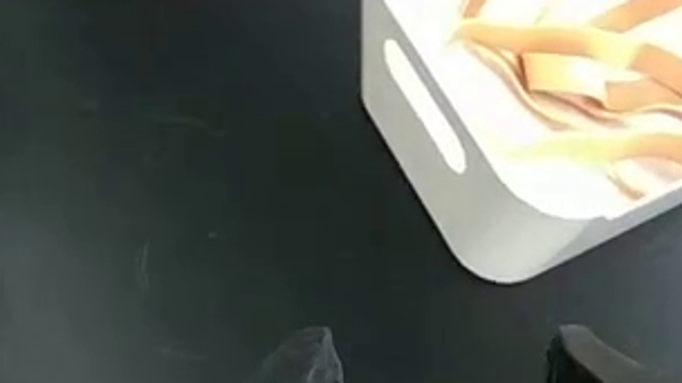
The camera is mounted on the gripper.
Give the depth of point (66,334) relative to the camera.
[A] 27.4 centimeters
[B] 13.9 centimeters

A

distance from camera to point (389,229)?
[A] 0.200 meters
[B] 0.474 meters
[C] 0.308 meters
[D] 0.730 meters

C

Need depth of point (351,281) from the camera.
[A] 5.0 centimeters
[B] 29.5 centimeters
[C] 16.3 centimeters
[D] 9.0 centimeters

B

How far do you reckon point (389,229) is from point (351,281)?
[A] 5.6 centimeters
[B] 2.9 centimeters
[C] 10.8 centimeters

B

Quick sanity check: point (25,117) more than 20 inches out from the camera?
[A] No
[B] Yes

A

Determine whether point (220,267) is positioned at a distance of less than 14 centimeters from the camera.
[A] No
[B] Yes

A

